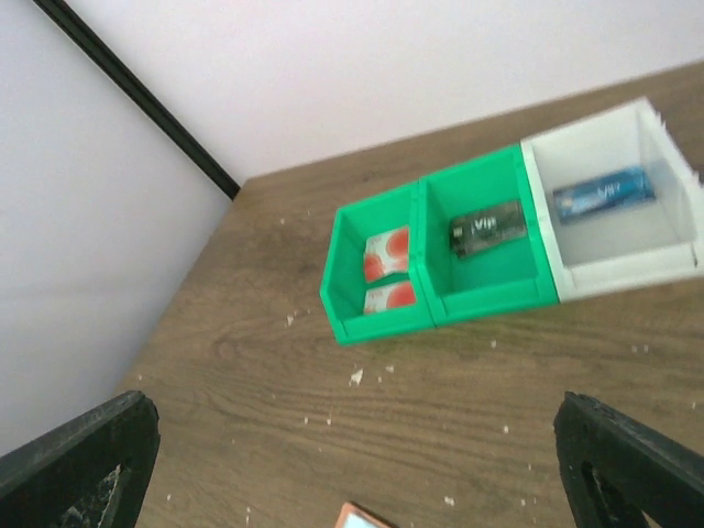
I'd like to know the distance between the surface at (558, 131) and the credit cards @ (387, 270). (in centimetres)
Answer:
24.9
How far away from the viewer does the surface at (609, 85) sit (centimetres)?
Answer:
57.0
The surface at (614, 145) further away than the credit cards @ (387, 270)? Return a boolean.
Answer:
False
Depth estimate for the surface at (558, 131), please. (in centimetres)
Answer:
45.3
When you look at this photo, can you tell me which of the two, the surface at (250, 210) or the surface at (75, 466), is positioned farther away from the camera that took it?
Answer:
surface at (250, 210)
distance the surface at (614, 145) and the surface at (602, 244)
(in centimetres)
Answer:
11.0
